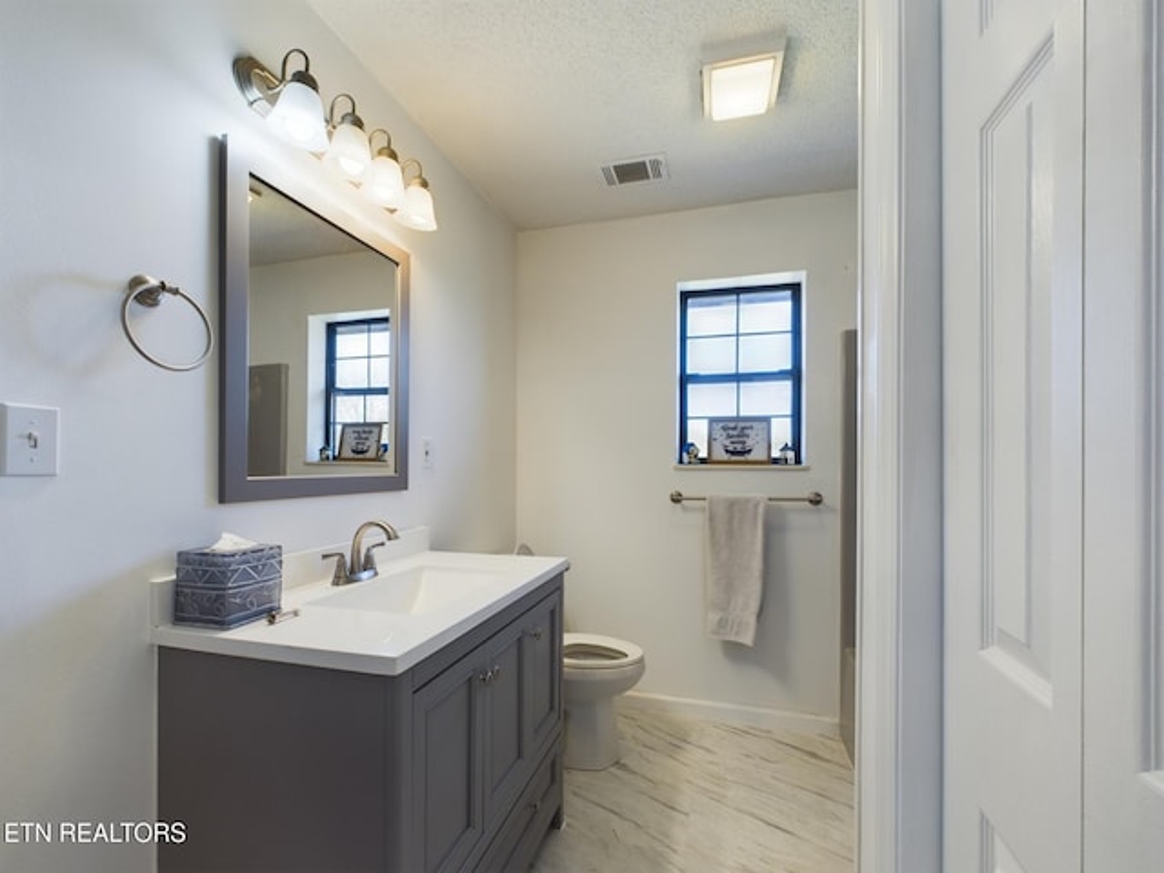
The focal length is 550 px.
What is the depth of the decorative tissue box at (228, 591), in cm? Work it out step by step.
Edge pixels: (174, 586), (282, 586)
True size ≈ 21.2 cm
Size in pixels = 282 - 174 = 108 px
Depth = focal length * true size / size in pixels = 550 * 21.2 / 108 = 108.0 cm
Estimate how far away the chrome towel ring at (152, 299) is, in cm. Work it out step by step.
Edge pixels: (166, 281), (166, 371)
True size ≈ 17.5 cm
Size in pixels = 371 - 281 = 90 px
Depth = focal length * true size / size in pixels = 550 * 17.5 / 90 = 106.9 cm
